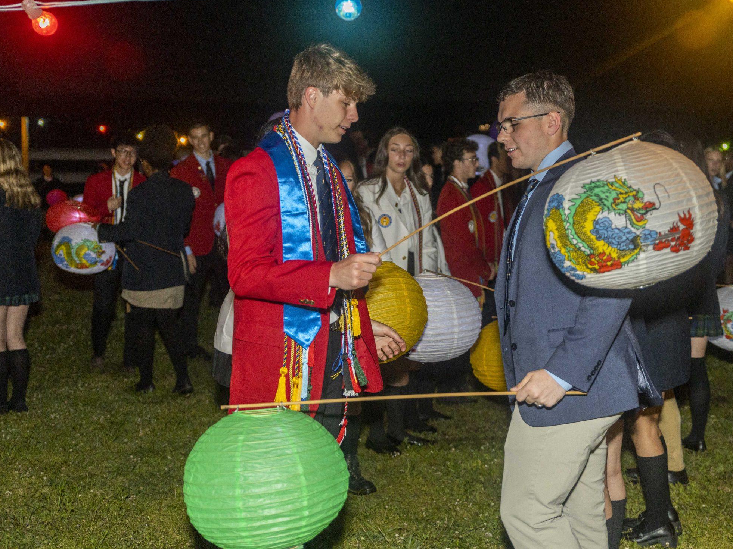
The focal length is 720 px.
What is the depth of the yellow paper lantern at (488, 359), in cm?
393.4
